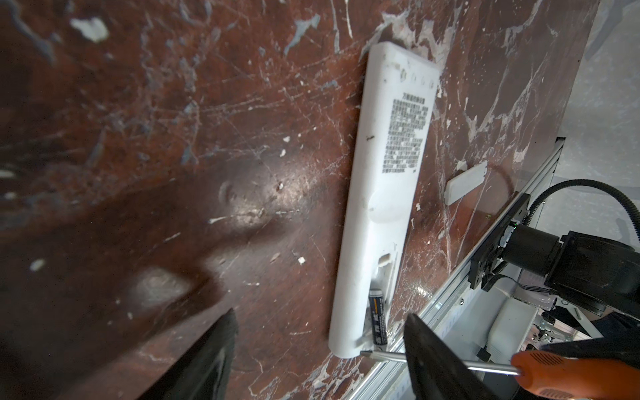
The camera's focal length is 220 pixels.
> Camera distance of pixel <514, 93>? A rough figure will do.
Estimated at 25 cm.
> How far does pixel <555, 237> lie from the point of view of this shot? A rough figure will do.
Somewhere near 33 cm.
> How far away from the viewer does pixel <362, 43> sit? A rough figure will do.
Depth: 11 cm.
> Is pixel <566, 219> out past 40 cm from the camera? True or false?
True.
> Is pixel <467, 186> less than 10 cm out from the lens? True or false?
False.
